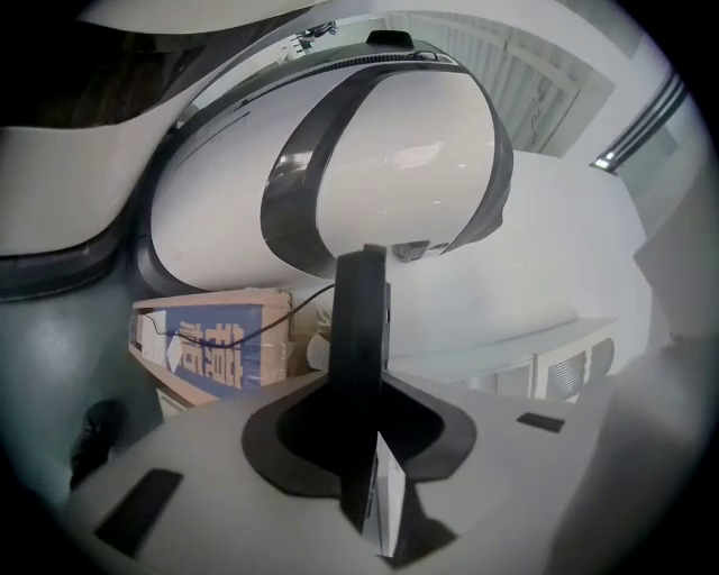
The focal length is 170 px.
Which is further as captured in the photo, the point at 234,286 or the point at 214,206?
the point at 234,286

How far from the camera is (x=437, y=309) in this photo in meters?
0.699

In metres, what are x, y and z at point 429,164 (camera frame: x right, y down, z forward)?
(0.104, -0.178, 0.203)

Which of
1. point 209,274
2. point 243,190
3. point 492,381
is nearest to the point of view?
point 243,190

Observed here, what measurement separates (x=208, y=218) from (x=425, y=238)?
0.405m

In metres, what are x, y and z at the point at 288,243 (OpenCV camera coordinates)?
(-0.121, -0.078, 0.279)

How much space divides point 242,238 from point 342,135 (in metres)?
0.226

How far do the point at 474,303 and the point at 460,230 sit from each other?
49.7 cm

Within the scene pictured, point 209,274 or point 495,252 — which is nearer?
point 209,274

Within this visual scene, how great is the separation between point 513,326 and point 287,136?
994 mm

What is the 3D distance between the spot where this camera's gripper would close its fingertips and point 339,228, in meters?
0.224

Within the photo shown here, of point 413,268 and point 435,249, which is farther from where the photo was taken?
point 413,268

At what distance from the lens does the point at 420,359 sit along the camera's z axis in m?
0.652

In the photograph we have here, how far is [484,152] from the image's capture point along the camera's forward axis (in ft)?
0.596

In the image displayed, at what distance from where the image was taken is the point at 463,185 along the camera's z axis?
21.8 cm

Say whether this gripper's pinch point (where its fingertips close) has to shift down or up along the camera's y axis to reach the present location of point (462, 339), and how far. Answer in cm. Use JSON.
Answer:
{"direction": "down", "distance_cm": 17.3}

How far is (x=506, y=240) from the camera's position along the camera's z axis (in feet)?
2.207

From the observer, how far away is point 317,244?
29.6cm

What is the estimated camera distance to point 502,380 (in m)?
0.549

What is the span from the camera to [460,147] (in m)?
0.187

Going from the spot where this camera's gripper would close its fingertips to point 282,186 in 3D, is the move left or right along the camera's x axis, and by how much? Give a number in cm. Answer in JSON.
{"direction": "left", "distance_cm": 11.6}

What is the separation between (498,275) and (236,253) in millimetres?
957

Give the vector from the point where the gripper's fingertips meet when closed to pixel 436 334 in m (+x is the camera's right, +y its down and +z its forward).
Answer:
(0.332, 0.148, 0.572)

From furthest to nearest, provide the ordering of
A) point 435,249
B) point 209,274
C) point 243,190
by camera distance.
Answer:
1. point 435,249
2. point 209,274
3. point 243,190

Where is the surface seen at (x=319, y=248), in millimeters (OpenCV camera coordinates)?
(-71, -73, 310)

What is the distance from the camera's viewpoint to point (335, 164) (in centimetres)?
20.4

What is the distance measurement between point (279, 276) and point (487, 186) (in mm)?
449
